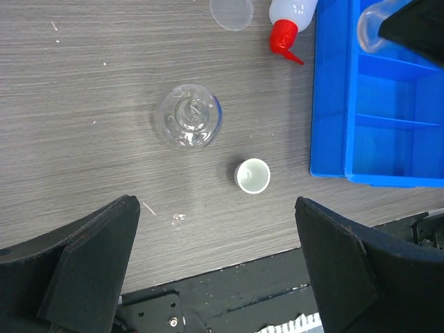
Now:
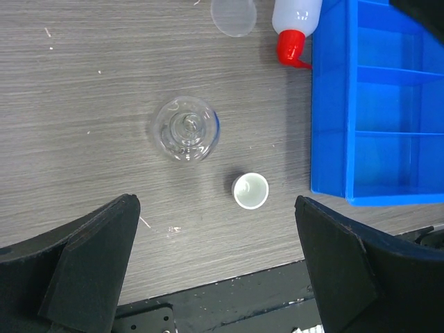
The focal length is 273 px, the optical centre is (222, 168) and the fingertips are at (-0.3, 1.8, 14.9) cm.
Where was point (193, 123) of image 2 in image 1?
[197, 109]
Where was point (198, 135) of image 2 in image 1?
[201, 120]
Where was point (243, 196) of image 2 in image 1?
[246, 181]
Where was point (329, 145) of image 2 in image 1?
[329, 127]
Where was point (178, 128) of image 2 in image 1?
[183, 114]
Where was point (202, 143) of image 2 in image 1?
[205, 130]
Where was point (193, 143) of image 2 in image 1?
[197, 128]
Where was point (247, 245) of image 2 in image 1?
[250, 232]
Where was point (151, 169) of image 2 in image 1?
[156, 158]
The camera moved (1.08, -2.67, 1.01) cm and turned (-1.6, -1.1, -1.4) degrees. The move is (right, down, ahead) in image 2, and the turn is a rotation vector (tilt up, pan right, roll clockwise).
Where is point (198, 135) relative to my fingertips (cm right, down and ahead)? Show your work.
Same point in image 1: (201, 120)
Lens distortion: small
With the camera's turn undone = (201, 120) rotated by (1.6, 1.1, 1.4) degrees = (207, 112)
Parallax in y = 112 - 135 = -23 px
Pixels from centre = 112 - 168 = -56 px
Depth = (focal length * move down - pixels from centre * move ahead) / parallax = (273 * (-2.67) - (-56) * 1.01) / (-23) = (-728.91 - (-56.56)) / (-23) = -672.35 / (-23) = 29.2 cm
Right of the camera = (x - centre x) * depth / focal length = (198 - 222) * 29.2 / 273 = -2.6 cm
Down from the camera = (y - centre y) * depth / focal length = (135 - 168) * 29.2 / 273 = -3.5 cm
From the fingertips = (right, down, depth) - fingertips = (-2.6, -3.5, 29.2) - (-0.3, 1.8, 14.9) = (-2.3, -5.3, 14.3) cm
If I closed now, would that point be between the fingertips? no
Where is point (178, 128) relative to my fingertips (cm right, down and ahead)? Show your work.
Same point in image 1: (183, 114)
Lens distortion: small
With the camera's turn undone = (183, 114) rotated by (1.6, 1.1, 1.4) degrees = (190, 105)
Parallax in y = 105 - 128 = -23 px
Pixels from centre = 105 - 168 = -63 px
Depth = (focal length * move down - pixels from centre * move ahead) / parallax = (273 * (-2.67) - (-63) * 1.01) / (-23) = (-728.91 - (-63.63)) / (-23) = -665.28 / (-23) = 28.9 cm
Right of the camera = (x - centre x) * depth / focal length = (178 - 222) * 28.9 / 273 = -4.7 cm
Down from the camera = (y - centre y) * depth / focal length = (128 - 168) * 28.9 / 273 = -4.2 cm
From the fingertips = (right, down, depth) - fingertips = (-4.7, -4.2, 28.9) - (-0.3, 1.8, 14.9) = (-4.4, -6.0, 14.0) cm
If I closed now, would that point be between the fingertips? no
